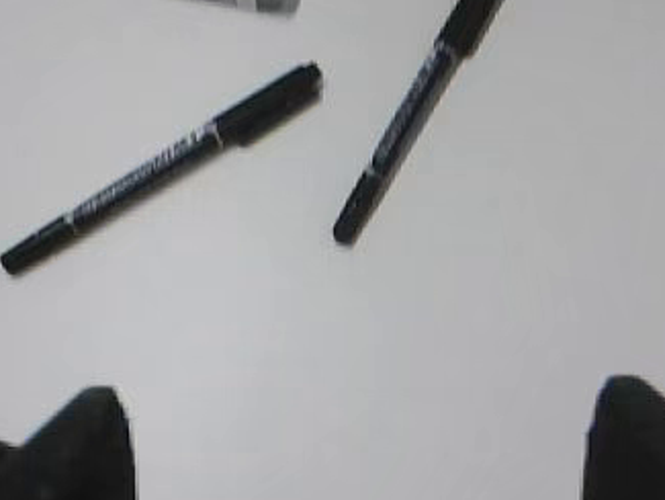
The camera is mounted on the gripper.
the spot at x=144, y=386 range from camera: 14 in
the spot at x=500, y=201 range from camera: 15 in
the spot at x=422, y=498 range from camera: 13 in
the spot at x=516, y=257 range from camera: 14 in
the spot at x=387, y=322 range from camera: 14 in
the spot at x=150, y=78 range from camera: 16 in
